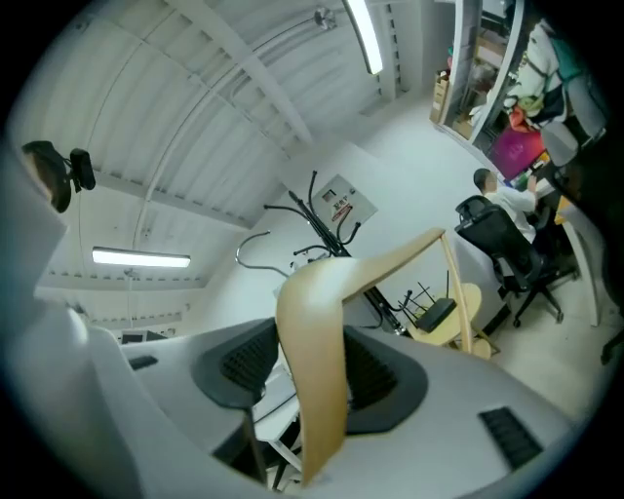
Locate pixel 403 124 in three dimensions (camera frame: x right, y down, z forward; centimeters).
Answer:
(120.2, -159.2, 140.3)

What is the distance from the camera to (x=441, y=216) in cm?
102.4

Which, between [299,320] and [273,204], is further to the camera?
[273,204]

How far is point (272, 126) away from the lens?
1358mm

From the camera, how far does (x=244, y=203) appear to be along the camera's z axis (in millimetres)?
2002

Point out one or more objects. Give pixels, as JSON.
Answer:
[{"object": "clothes hanger", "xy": [314, 362]}]

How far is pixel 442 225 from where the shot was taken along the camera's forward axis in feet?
3.322

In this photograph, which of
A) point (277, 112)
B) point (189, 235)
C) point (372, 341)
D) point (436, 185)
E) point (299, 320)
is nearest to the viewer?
point (372, 341)

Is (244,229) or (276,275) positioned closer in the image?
(276,275)

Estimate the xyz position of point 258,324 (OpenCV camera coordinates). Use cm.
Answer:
(-3.7, 5.6, 9.6)

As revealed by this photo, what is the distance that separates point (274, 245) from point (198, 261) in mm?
1565

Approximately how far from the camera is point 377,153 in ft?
4.831

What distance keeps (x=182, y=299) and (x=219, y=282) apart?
59.81 inches

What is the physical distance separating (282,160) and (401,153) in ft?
4.860

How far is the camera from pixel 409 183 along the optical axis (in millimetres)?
1169

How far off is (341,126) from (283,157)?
1.022 metres

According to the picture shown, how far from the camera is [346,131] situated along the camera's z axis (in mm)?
1719

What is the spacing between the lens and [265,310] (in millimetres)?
1837
